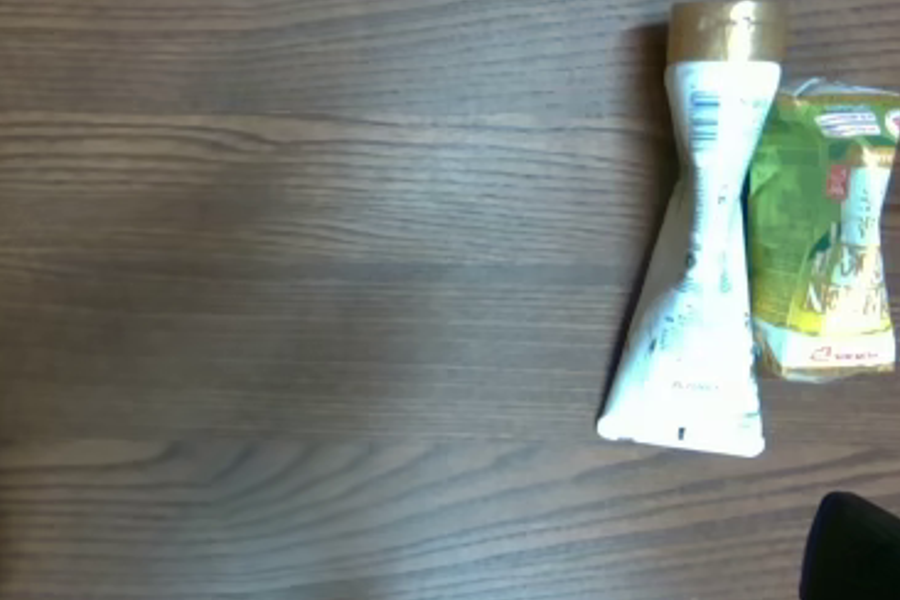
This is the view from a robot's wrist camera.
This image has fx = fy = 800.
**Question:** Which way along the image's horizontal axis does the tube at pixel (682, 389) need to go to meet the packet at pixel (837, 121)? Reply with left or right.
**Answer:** Right.

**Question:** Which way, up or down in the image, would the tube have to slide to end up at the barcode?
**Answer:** Up.

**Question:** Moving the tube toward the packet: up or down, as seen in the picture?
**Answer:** Up.

